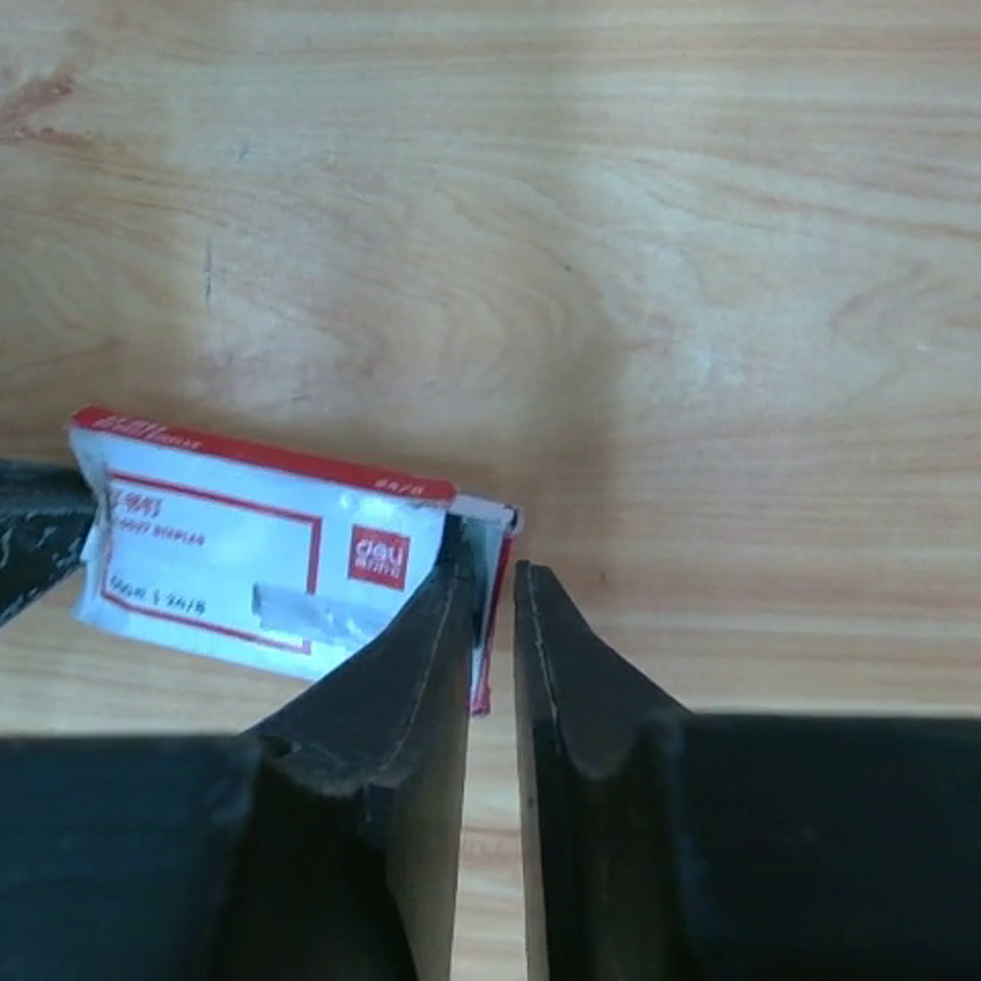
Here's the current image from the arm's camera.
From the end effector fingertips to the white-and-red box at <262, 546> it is 3.5 centimetres.
